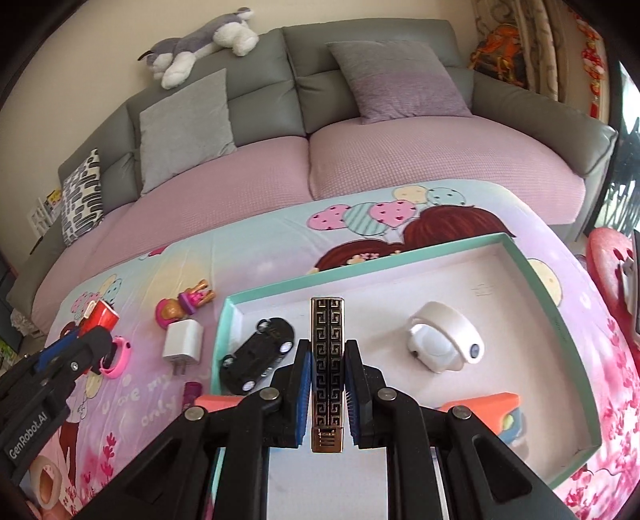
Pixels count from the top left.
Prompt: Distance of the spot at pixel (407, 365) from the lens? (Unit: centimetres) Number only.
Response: 17.7

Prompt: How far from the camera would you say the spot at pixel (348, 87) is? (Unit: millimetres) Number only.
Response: 661

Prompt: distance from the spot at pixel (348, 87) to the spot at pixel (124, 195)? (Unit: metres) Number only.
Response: 1.068

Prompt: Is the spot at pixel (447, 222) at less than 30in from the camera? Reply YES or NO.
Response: YES

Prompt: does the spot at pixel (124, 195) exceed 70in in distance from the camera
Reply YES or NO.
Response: NO

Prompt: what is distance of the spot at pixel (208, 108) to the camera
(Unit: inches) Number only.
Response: 24.6

